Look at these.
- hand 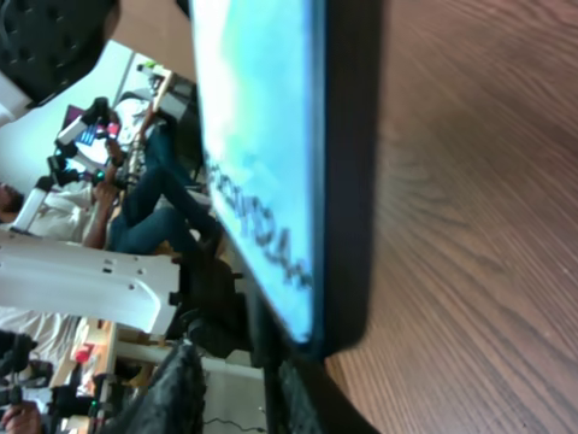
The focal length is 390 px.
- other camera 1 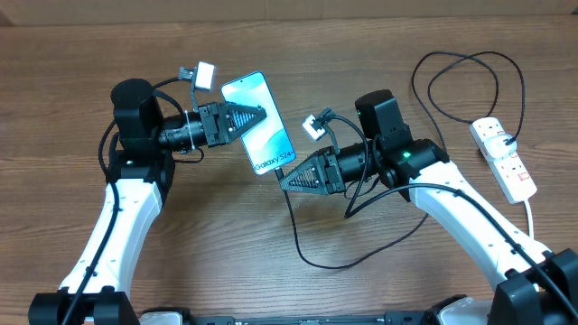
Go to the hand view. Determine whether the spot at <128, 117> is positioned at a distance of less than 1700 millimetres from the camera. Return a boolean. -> False
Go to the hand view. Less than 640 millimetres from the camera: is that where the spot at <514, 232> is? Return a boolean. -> True
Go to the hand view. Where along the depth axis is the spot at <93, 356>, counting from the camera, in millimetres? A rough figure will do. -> 1442
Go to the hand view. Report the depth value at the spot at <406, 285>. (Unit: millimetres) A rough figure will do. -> 364
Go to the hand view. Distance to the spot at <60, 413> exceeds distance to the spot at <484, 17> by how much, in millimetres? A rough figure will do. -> 764
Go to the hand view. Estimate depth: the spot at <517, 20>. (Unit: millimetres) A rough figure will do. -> 359
